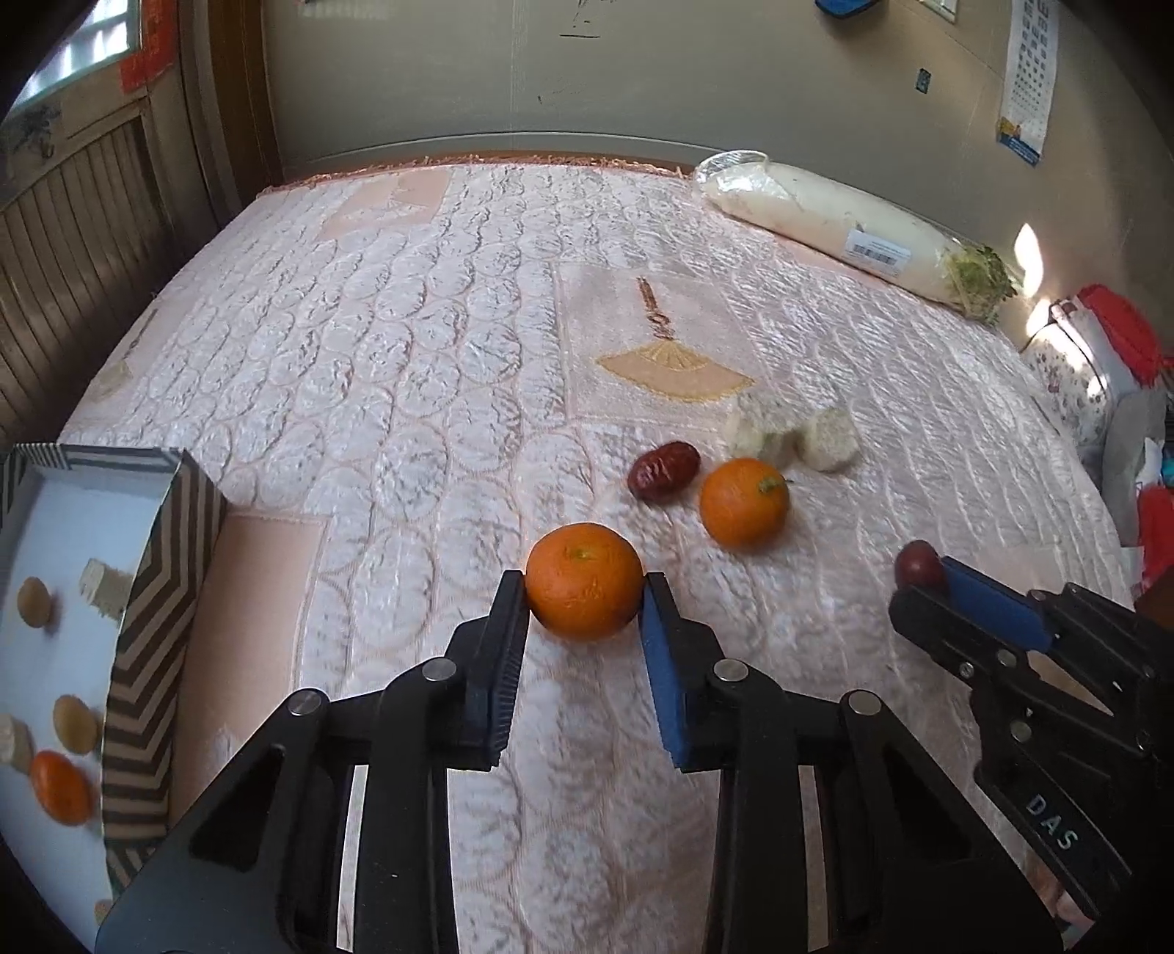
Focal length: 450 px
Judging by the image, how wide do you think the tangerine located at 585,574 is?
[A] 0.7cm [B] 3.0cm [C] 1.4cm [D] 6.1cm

B

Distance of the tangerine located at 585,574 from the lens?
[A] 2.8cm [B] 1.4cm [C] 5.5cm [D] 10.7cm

D

